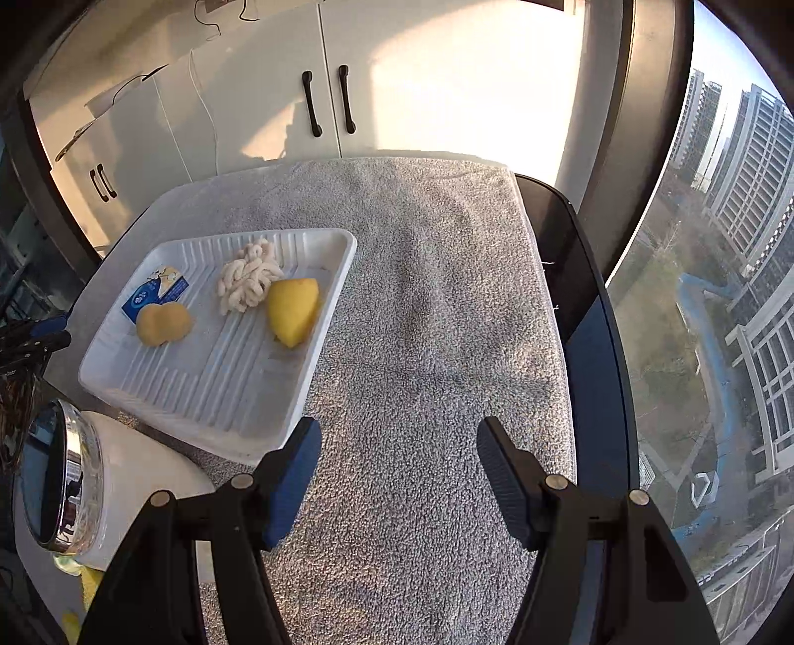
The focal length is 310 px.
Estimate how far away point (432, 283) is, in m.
0.238
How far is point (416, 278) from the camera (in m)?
0.240
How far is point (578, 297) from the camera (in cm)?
24.0
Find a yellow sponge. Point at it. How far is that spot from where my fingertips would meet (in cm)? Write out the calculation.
Where the fingertips would meet: pixel (400, 428), depth ≈ 12.9 cm
Yellow sponge: pixel (293, 301), depth ≈ 19.4 cm
Forward = object depth − fingertip depth = 19.4 − 12.9 = 6.5 cm
Right of the fingertips ≈ -7.1 cm
Down from the fingertips ≈ -6.5 cm
Total distance = √(forward² + right² + down²) = √(6.5² + (-7.1)² + (-6.5)²) = 11.6 cm
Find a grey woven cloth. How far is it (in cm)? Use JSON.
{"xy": [398, 549], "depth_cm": 14.1}
